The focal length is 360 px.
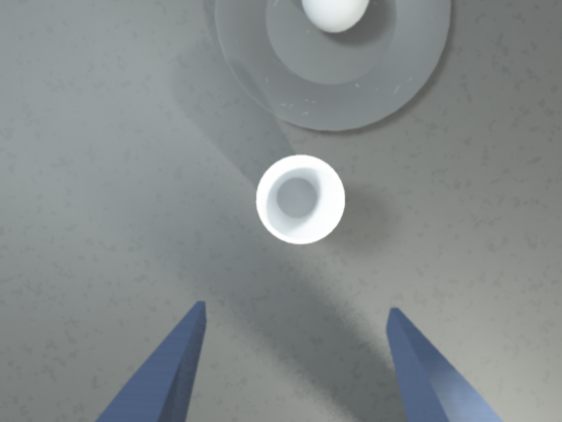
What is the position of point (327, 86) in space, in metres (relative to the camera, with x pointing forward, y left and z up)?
(0.402, -0.051, 0.136)

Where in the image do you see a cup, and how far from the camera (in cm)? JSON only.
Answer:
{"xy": [300, 199], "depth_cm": 41.0}

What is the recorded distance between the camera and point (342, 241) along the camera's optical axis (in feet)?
1.365

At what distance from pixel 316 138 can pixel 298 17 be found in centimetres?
13.0

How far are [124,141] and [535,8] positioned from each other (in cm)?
47.4

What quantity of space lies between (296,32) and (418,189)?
21.9 centimetres

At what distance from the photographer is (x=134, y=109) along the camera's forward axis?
411 mm

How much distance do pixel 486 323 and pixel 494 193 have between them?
5.99 inches

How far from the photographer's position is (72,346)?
42.7 cm

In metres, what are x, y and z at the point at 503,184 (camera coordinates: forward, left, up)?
(0.410, -0.253, 0.030)

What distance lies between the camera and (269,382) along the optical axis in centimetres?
42.6

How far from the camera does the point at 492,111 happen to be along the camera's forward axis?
0.406 meters

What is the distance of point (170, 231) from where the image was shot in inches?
16.45

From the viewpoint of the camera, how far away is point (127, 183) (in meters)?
0.416

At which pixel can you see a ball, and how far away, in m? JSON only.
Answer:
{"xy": [335, 3], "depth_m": 0.341}

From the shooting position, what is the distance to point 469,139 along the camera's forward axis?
40.8 cm

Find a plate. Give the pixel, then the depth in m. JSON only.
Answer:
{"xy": [332, 64], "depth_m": 0.402}
